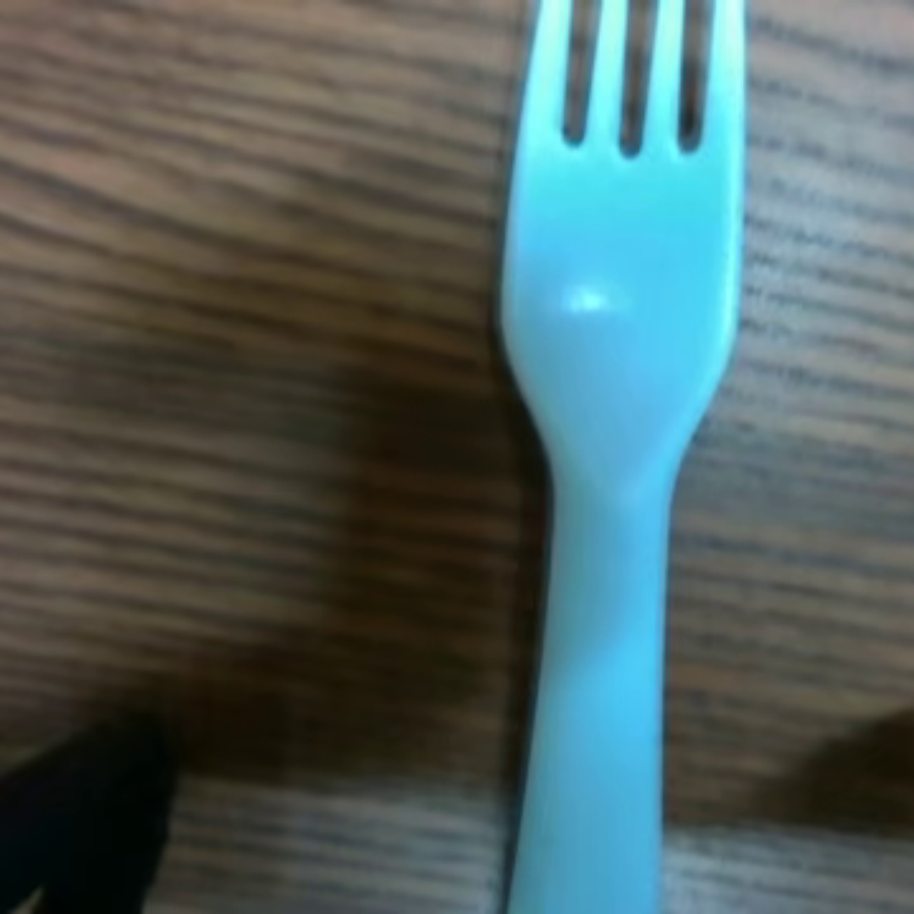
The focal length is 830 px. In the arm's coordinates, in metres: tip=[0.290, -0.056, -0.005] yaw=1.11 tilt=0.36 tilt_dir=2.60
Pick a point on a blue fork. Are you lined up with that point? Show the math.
Blue fork: pixel (623, 217)
Spot straight below the gripper: (553, 750)
Error right in the picture ≈ 0.006 m
Error up in the picture ≈ 0.060 m
Picture right, in the arm's axes = (cos(yaw), sin(yaw)) = (cos(1.11), sin(1.11)) = (0.445, 0.896)
Picture up, in the arm's axes = (-sin(yaw), cos(yaw)) = (-0.896, 0.445)
Move = error right * picture right + error up * picture up = 0.006 * (0.445, 0.896) + 0.060 * (-0.896, 0.445) = (-0.051, 0.032) m
Target = tip + move = (0.290, -0.056) + (-0.051, 0.032) = (0.239, -0.024) m
Distance to move = sqrt((-0.051)^2 + 0.032^2) = 0.060 m
Lined up (within 0.02 m)? 0.060 >= 0.02, so no
